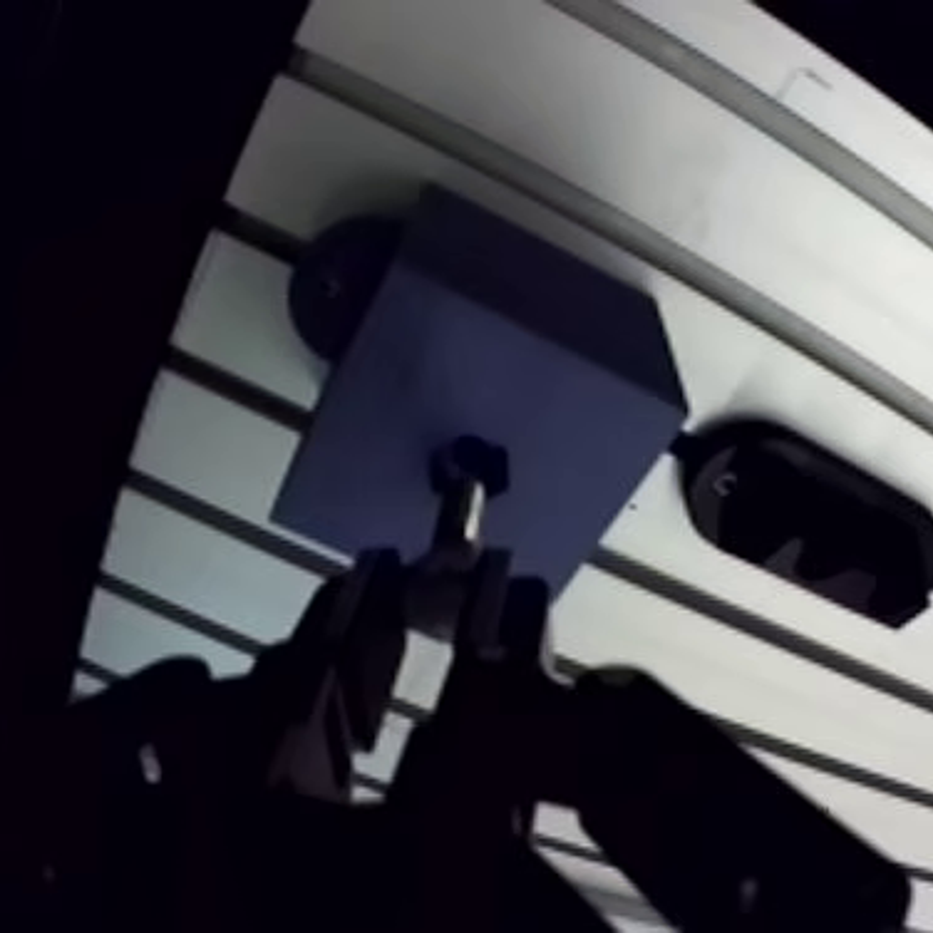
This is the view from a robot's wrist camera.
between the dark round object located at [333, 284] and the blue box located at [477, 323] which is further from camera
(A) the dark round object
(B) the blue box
(A) the dark round object
